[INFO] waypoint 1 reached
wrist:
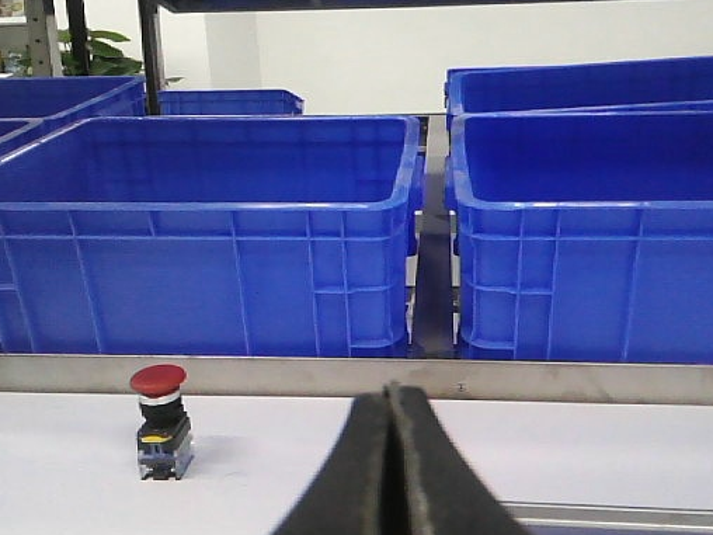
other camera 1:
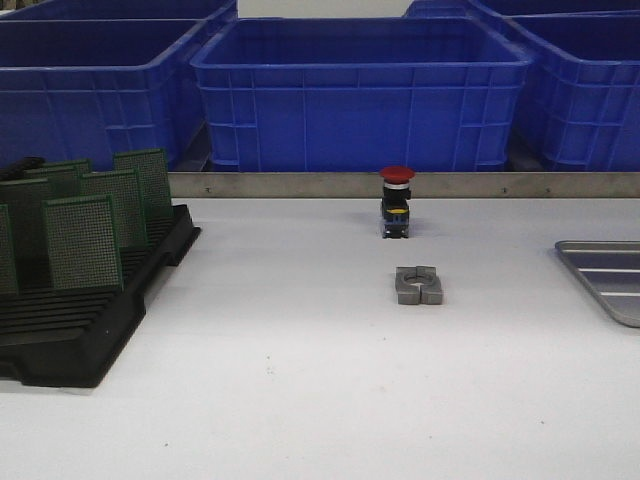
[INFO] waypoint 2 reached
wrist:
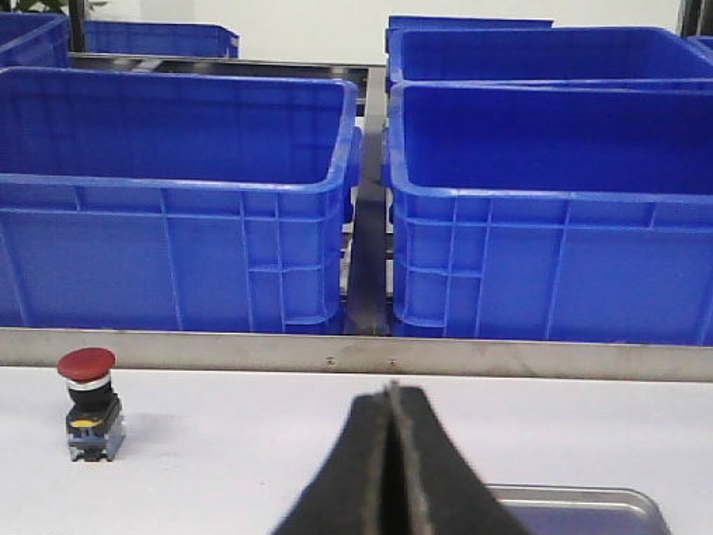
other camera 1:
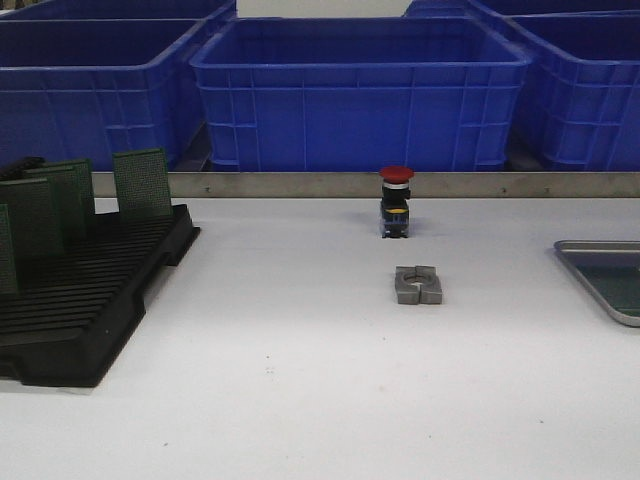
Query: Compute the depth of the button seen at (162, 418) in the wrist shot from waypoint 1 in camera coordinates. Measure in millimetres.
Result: 500 mm
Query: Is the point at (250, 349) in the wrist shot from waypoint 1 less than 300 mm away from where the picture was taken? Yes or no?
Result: no
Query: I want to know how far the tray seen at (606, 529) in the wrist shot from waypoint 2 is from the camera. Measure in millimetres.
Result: 443 mm
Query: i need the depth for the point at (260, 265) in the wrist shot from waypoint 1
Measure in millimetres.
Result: 591 mm
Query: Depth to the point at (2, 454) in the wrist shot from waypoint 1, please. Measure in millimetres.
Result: 555 mm
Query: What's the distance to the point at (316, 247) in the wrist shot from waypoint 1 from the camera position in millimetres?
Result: 576 mm
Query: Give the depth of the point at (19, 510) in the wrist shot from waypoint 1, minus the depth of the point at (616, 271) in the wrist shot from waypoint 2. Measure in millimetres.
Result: -92 mm
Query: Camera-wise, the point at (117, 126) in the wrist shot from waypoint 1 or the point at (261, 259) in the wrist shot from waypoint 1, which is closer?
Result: the point at (261, 259) in the wrist shot from waypoint 1
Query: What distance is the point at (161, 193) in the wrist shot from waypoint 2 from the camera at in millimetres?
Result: 557 mm
